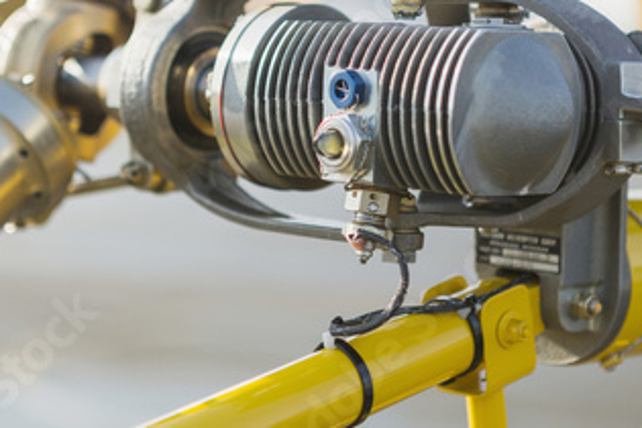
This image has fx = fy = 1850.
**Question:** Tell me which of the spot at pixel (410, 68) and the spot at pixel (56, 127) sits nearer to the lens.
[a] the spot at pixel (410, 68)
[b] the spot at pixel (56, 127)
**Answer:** a

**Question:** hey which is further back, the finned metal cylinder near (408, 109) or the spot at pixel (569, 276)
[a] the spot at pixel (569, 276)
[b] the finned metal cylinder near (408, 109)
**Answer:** a

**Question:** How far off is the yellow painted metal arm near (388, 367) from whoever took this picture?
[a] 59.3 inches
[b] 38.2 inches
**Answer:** b

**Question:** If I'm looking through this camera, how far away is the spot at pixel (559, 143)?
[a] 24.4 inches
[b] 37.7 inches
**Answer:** b

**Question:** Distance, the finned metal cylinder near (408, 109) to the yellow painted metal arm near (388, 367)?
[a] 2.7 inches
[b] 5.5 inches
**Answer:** b

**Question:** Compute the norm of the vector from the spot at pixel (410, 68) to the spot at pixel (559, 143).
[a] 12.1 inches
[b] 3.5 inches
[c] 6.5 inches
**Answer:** b

